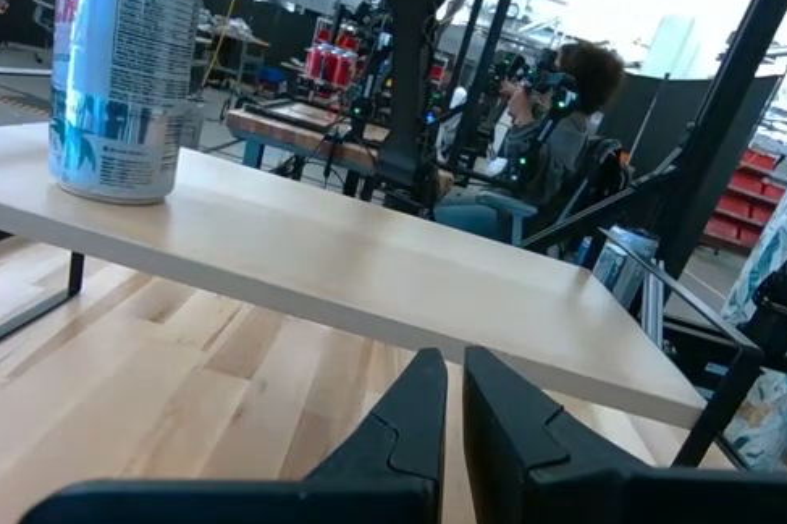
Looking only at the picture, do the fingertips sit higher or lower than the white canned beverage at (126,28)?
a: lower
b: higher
a
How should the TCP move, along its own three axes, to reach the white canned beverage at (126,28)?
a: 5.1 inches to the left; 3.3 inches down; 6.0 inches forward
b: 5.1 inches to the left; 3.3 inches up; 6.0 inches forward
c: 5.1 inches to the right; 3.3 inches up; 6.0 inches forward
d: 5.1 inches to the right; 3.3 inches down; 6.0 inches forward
b
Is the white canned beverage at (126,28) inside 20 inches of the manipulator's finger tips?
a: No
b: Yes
b
